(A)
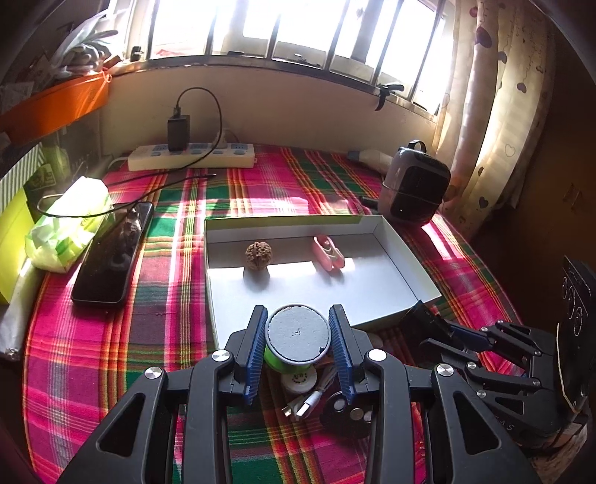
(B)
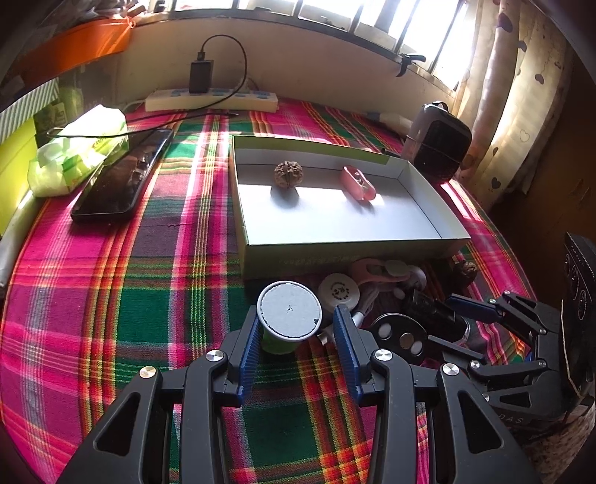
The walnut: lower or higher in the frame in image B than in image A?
higher
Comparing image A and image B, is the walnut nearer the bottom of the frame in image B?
no
